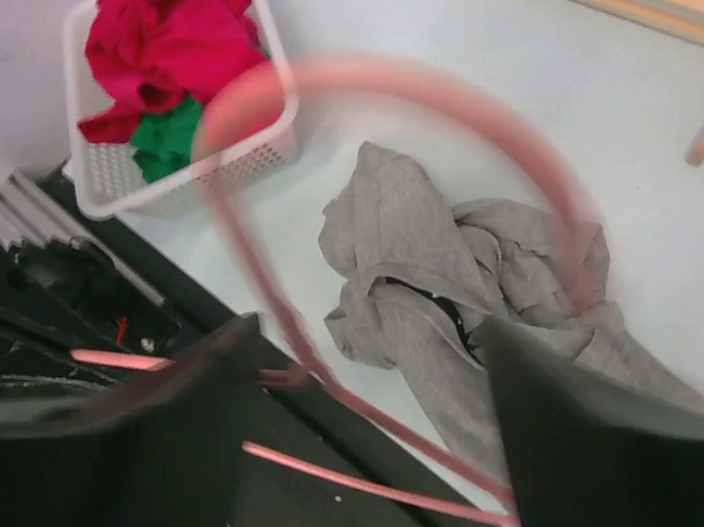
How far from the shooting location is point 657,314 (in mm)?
420

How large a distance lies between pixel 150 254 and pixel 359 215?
0.298m

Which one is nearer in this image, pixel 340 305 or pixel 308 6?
pixel 340 305

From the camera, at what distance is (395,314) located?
41.7 cm

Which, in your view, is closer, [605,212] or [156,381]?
[156,381]

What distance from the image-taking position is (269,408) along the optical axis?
50.1 cm

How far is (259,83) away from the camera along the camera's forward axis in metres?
0.533

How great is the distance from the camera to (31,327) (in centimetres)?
19.1

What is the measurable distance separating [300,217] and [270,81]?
15.2 centimetres

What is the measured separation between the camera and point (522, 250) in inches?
17.65

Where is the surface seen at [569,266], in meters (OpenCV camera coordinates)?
(0.193, 0.003, 0.423)

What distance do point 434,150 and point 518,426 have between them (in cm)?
46.8

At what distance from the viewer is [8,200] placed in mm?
744

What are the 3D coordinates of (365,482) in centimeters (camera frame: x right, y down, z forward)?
(1.3, 20.2, 44.6)

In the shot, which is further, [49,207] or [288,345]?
[49,207]

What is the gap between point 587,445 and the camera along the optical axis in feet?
0.251

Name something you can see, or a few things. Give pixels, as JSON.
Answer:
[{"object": "hanger", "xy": [384, 78]}]

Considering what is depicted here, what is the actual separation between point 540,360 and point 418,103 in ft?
1.709
